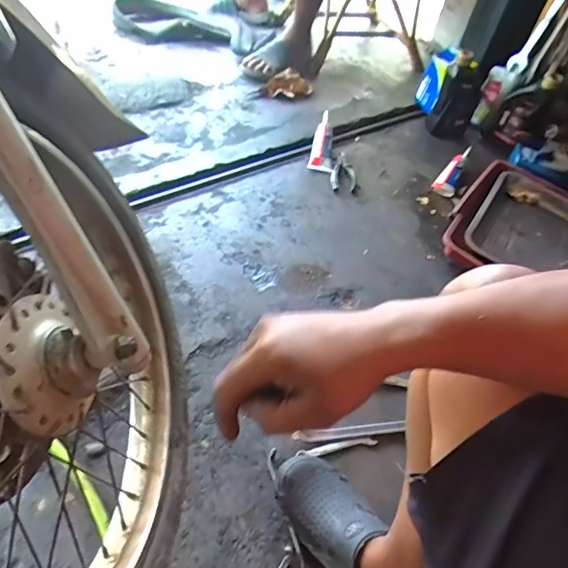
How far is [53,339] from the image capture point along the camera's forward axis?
1.268 feet

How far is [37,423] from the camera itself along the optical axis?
372 mm

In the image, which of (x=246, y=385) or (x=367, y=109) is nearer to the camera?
(x=246, y=385)

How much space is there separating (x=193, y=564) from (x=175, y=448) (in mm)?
174

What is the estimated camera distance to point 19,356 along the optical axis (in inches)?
14.37

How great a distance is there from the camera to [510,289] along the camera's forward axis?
350 mm

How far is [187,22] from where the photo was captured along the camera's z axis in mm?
1568

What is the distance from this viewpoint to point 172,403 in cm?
61.3

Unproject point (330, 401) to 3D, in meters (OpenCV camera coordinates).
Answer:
(0.029, 0.074, 0.298)

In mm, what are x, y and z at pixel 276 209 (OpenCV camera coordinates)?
(-18, -174, 1100)

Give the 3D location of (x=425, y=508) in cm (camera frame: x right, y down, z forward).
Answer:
(12.8, 20.2, 42.7)

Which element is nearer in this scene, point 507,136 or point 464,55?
point 464,55

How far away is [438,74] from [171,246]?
89.2cm

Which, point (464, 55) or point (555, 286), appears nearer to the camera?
point (555, 286)

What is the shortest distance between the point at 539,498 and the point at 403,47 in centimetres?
160.0

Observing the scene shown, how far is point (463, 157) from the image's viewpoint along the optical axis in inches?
50.32

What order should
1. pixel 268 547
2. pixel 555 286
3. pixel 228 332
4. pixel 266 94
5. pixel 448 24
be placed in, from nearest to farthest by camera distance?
pixel 555 286, pixel 268 547, pixel 228 332, pixel 266 94, pixel 448 24

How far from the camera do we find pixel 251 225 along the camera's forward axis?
1.059 m

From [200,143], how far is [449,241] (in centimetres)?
67.1

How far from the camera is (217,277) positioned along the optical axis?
3.069ft

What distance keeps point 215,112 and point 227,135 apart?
11.9 cm

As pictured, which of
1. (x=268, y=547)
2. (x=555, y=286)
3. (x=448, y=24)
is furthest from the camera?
(x=448, y=24)

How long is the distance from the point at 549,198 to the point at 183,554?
118.1 centimetres
